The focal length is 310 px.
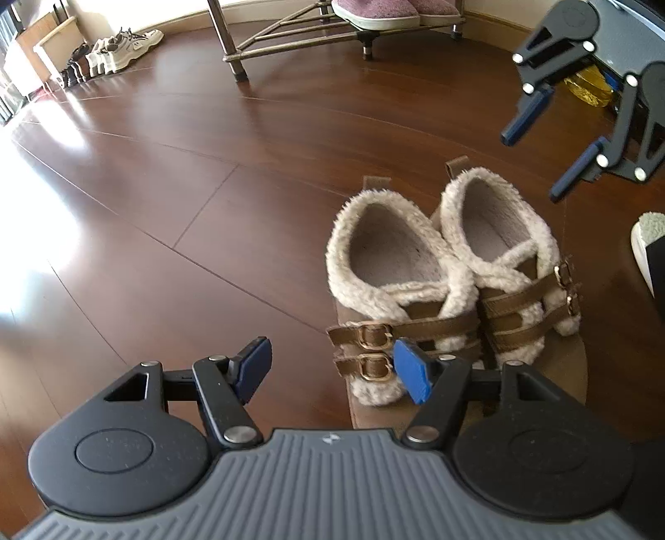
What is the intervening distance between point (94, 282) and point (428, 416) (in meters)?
0.46

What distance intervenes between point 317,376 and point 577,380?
0.22 metres

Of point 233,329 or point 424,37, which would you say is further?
point 424,37

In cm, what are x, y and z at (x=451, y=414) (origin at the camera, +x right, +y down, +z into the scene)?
(2.9, 3.4, 6.7)

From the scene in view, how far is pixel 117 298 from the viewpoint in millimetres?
332

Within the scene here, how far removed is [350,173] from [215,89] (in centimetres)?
38.6

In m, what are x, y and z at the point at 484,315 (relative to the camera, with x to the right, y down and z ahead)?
(0.096, 0.027, 0.181)

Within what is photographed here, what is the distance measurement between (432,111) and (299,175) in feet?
0.74

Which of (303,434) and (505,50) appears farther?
(505,50)

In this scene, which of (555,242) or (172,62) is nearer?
(555,242)

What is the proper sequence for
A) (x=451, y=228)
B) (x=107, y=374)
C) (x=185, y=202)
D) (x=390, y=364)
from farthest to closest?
(x=185, y=202) > (x=107, y=374) > (x=451, y=228) > (x=390, y=364)

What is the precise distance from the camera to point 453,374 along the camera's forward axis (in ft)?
0.28

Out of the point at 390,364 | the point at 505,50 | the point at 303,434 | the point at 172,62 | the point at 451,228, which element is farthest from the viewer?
the point at 172,62

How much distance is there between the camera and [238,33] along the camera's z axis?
672 millimetres

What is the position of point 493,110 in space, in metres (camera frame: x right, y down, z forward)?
(0.250, -0.253, 0.396)

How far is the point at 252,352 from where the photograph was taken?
4.54 inches

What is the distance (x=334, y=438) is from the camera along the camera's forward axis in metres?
0.06

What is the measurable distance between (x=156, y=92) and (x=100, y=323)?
579mm

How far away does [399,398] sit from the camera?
0.18 m

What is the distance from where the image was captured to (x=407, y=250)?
222mm

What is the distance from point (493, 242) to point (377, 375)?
0.13 meters

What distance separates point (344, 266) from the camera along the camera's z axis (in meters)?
0.20

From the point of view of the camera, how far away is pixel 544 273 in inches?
6.85
